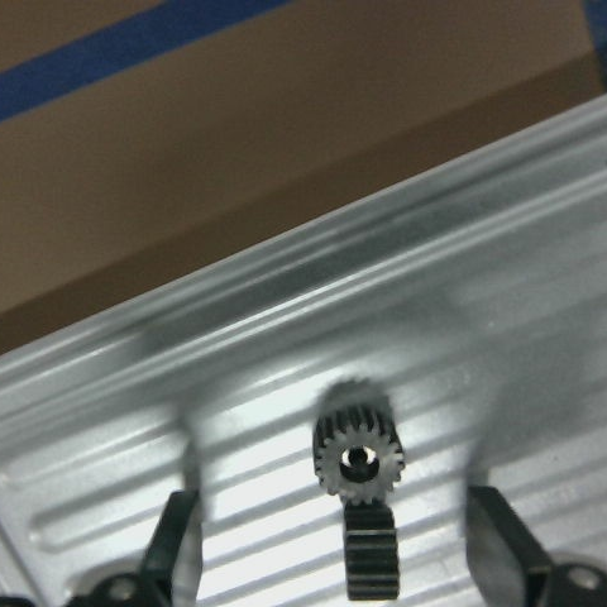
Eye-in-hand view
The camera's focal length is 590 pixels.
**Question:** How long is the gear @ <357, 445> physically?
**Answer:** 2.8 centimetres.

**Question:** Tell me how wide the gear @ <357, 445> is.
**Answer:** 2.0 centimetres.

